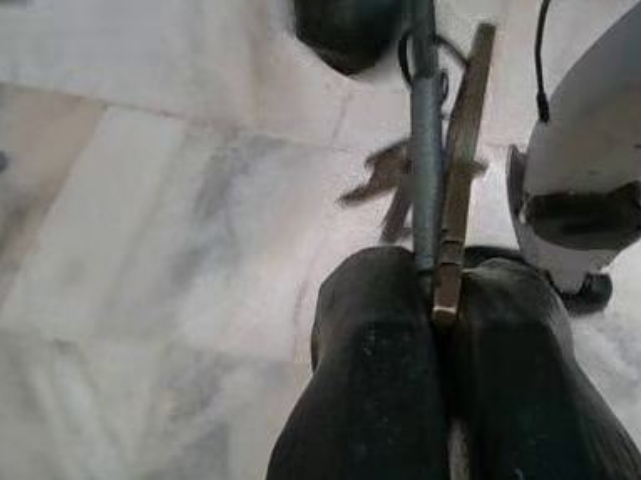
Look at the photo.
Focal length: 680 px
[request] depth of the point at (12, 413)
[1] 82.3 cm
[2] 117.1 cm
[reply] 1
[request] depth of the point at (628, 52)
[1] 73.9 cm
[2] 30.5 cm
[3] 47.5 cm
[reply] 2
[request] depth of the point at (22, 318)
[1] 85.0 cm
[2] 174.7 cm
[3] 41.3 cm
[4] 359.3 cm
[reply] 1
[request] depth of the point at (459, 189)
[1] 16.6 cm
[2] 4.7 cm
[3] 8.9 cm
[reply] 3
[request] depth of the point at (216, 124)
[1] 143.2 cm
[2] 87.7 cm
[3] 53.7 cm
[reply] 2
[request] depth of the point at (573, 385)
[1] 6.3 cm
[2] 1.9 cm
[3] 1.0 cm
[4] 3.5 cm
[reply] 1
[request] From the viewpoint of this shot, is the point at (134, 328) under 130 cm away?
[1] Yes
[2] No
[reply] 1
